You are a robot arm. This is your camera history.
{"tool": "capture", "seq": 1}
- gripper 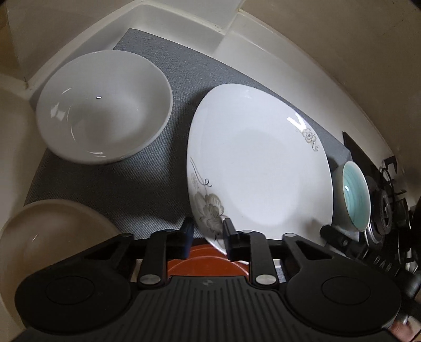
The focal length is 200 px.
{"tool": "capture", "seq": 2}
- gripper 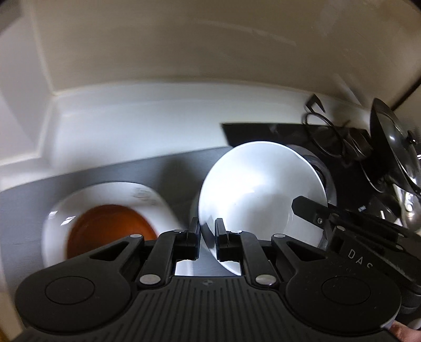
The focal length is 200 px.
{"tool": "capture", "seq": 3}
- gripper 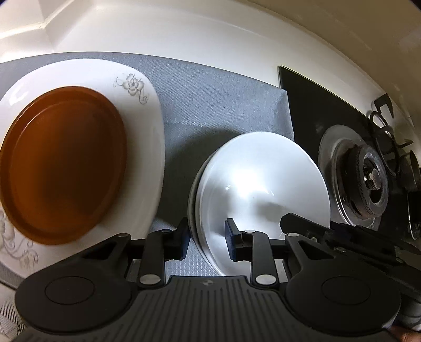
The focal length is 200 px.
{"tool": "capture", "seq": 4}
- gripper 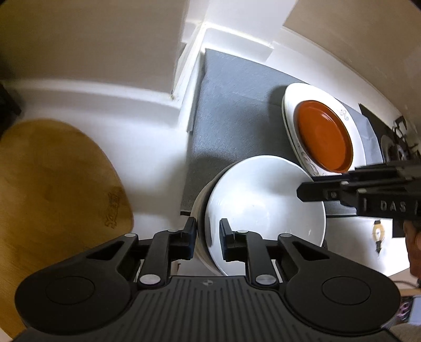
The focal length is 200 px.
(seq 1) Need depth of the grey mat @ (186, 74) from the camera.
It's about 233 mm away.

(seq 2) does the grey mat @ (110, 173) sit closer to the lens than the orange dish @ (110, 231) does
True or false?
False.

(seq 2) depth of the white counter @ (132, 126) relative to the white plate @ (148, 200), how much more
The white counter @ (132, 126) is farther by 88 mm.

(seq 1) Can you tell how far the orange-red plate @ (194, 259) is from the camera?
About 172 mm.

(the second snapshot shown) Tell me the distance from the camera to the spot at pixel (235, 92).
It's 440 mm away.

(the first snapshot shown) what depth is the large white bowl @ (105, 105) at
178 mm from the camera.

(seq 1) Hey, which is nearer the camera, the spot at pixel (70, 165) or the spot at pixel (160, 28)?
That's the spot at pixel (70, 165).

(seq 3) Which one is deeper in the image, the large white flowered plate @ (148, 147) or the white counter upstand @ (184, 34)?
The more distant is the white counter upstand.

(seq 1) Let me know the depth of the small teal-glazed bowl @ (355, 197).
Its depth is about 300 mm.

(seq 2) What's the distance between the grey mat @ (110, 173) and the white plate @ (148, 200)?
Roughly 88 mm.

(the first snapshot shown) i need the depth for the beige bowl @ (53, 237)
That's 116 mm.

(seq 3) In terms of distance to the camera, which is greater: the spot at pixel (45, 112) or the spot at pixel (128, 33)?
The spot at pixel (128, 33) sits farther back.

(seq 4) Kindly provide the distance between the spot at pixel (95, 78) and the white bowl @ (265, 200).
Looks like 237 mm.

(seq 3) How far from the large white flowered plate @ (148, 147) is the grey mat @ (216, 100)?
Best guess: 104 mm.

